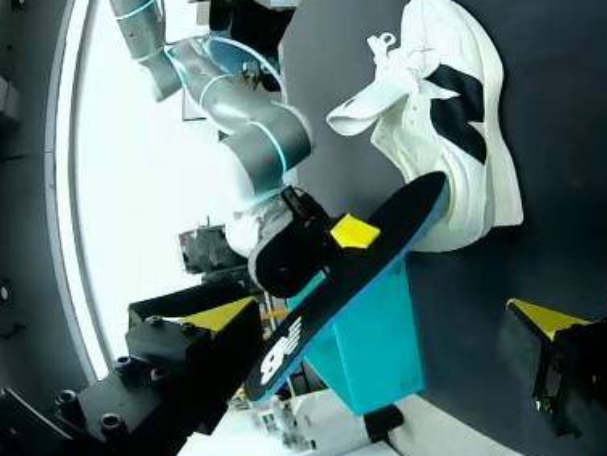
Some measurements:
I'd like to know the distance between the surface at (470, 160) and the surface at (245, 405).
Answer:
roughly 12.0 feet
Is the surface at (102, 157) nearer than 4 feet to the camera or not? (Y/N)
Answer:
N
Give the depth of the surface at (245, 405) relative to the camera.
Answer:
roughly 10.6 feet
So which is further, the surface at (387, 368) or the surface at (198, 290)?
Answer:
the surface at (198, 290)
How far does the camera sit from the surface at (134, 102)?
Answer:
roughly 9.7 feet
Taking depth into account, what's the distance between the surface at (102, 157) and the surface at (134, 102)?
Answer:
roughly 2.0 feet
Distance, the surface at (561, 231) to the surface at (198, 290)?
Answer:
roughly 7.9 feet
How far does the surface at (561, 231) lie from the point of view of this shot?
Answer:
roughly 0.8 feet
